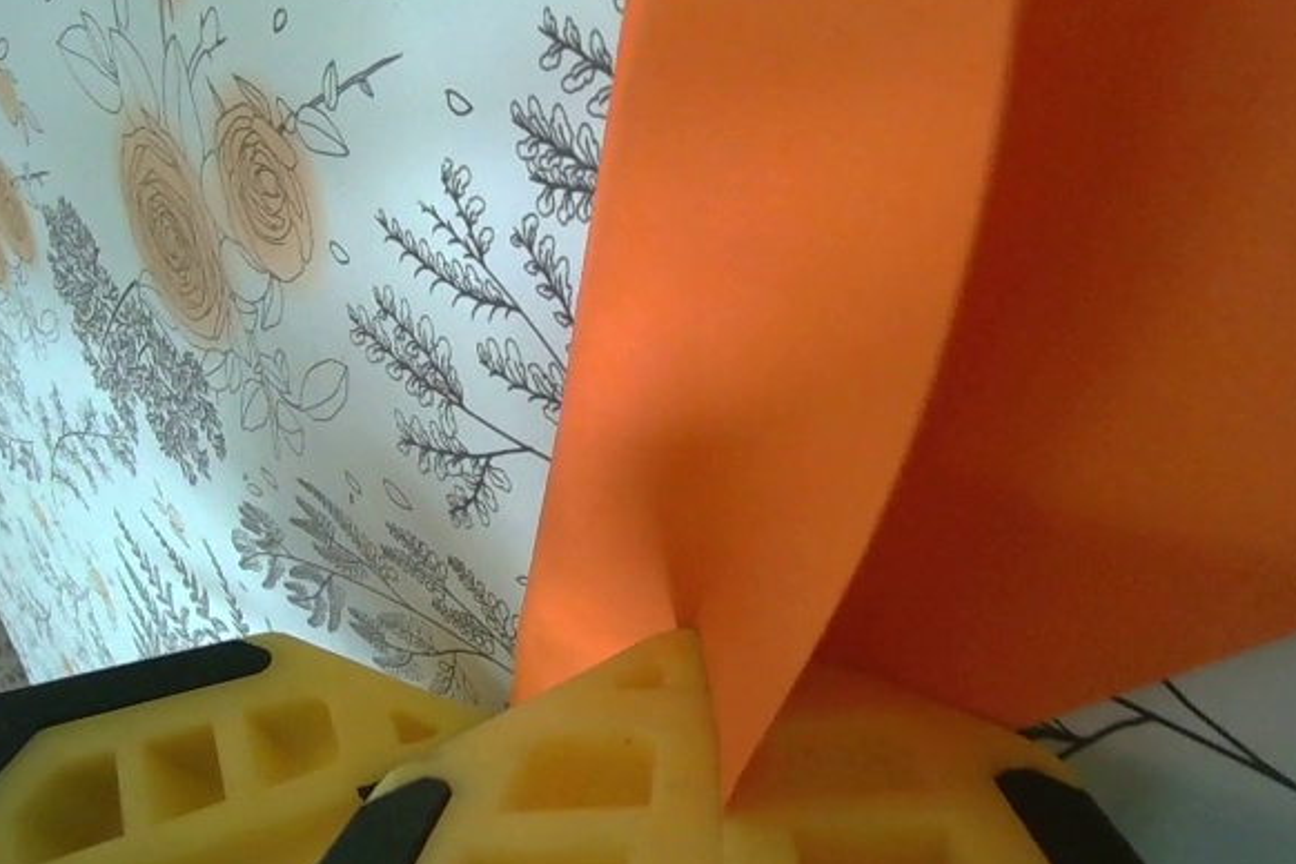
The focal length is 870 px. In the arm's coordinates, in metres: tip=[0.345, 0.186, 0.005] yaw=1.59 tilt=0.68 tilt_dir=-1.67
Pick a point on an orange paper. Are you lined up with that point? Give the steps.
Orange paper: pixel (1110, 415)
Going straight down, the gripper lands at: (723, 673)
Gap right in the image: about 0.034 m
Gap up in the image: about 0.040 m
Image right, in the arm's axes = (cos(yaw), sin(yaw)) = (cos(1.59), sin(1.59)) = (-0.019, 1.000)
Image up, in the arm's axes = (-sin(yaw), cos(yaw)) = (-1.000, -0.019)
Move = gap right * image right + gap up * image up = 0.034 * (-0.019, 1.000) + 0.040 * (-1.000, -0.019) = (-0.041, 0.033) m
New position = tip + move = (0.345, 0.186) + (-0.041, 0.033) = (0.304, 0.219) m
Distance to move = sqrt((-0.041)^2 + 0.033^2) = 0.053 m
Lined up (within 0.02 m)? 0.053 >= 0.02, so no
